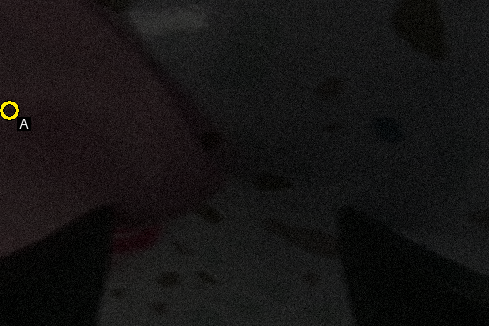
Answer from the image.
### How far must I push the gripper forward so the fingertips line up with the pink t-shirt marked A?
Approximately 0.7 inches

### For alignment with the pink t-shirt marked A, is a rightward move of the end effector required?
Nope

